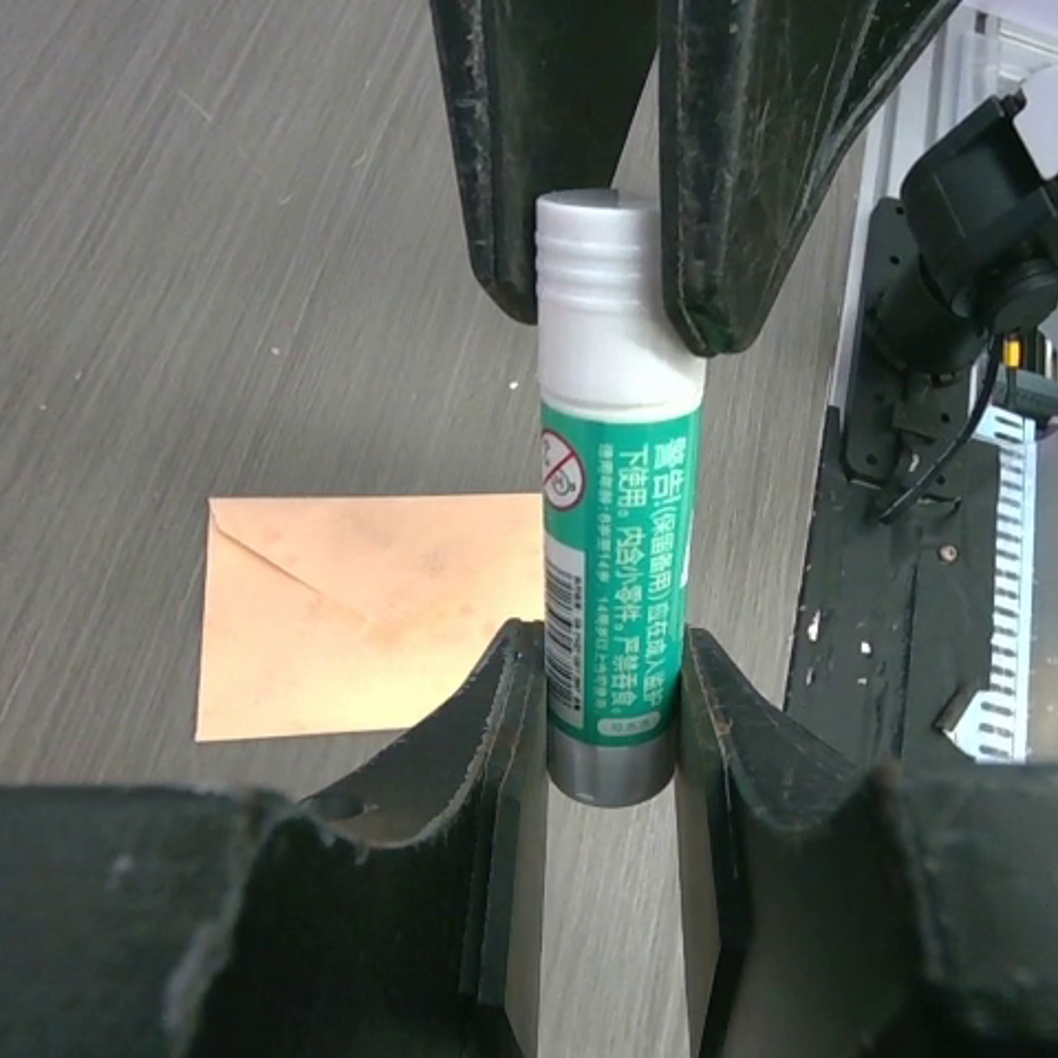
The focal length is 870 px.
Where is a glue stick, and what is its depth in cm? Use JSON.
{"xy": [620, 380], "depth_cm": 9.4}
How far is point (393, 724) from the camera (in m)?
0.382
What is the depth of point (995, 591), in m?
0.462
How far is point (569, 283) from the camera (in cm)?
9.1
